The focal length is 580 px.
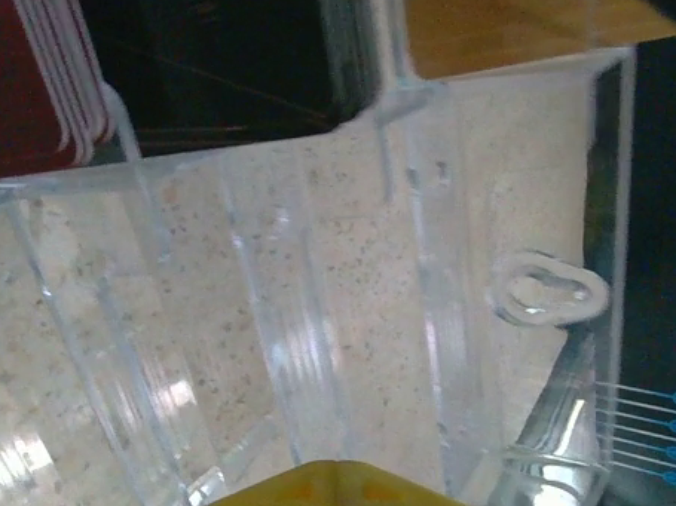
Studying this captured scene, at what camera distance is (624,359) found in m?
0.588

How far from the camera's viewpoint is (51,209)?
12.0 cm

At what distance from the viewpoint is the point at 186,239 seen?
0.150 m

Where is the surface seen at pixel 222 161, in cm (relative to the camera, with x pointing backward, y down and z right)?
(-15.8, -2.5, -3.2)

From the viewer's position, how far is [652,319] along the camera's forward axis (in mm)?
554

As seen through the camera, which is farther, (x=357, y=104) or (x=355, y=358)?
(x=355, y=358)

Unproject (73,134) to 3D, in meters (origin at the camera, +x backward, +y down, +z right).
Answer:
(-0.068, -0.014, -0.031)

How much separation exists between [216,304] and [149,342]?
0.92 inches

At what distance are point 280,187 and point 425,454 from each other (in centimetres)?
18.3

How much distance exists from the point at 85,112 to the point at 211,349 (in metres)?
0.104

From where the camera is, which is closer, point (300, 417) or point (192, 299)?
point (192, 299)

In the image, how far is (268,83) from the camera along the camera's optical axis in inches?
2.85

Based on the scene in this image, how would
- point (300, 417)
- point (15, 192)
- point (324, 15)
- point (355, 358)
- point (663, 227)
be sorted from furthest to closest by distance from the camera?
point (663, 227) → point (355, 358) → point (300, 417) → point (15, 192) → point (324, 15)

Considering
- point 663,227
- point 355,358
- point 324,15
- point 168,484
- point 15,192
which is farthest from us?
point 663,227

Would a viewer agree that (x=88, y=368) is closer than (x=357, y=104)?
No

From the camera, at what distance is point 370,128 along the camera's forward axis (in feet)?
0.710

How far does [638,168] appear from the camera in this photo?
0.509m

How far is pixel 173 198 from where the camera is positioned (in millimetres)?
146

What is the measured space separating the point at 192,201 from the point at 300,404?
0.282ft

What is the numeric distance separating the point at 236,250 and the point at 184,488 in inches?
2.71

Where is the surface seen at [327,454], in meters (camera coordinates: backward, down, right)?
(-0.217, 0.077, -0.004)

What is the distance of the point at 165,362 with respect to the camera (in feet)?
0.487
